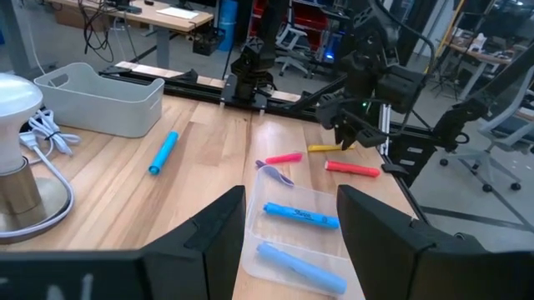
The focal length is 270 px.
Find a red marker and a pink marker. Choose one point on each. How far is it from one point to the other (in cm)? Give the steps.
Red marker: pixel (332, 166), depth: about 57.7 cm
Pink marker: pixel (294, 157), depth: about 58.7 cm
Offset in the image plane: about 8.3 cm
Depth offset = 58.7 - 57.7 = 1.0 cm
Total distance = sqrt(offset in the image plane^2 + depth offset^2) = sqrt(8.3^2 + 1.0^2) = 8.4 cm
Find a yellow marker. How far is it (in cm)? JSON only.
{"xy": [314, 148], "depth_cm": 63.8}
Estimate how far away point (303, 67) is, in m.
4.392
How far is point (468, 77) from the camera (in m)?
4.280
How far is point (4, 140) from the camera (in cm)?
28.0
